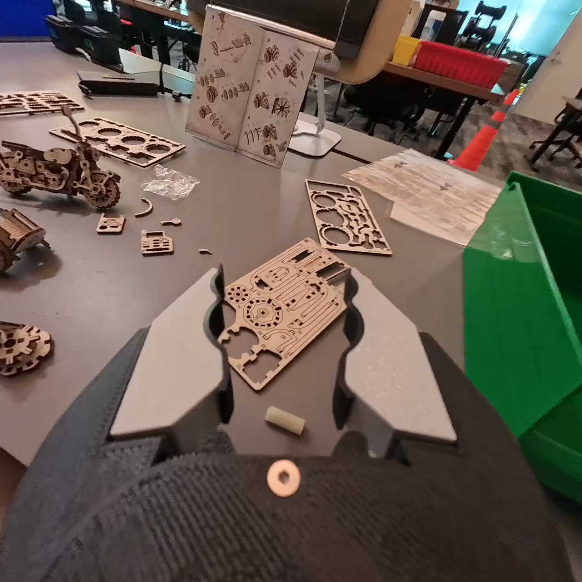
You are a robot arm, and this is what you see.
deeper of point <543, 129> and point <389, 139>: point <543, 129>
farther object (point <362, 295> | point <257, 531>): point <362, 295>
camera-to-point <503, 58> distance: 497.7cm
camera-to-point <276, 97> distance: 40.7cm
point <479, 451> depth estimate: 5.9cm
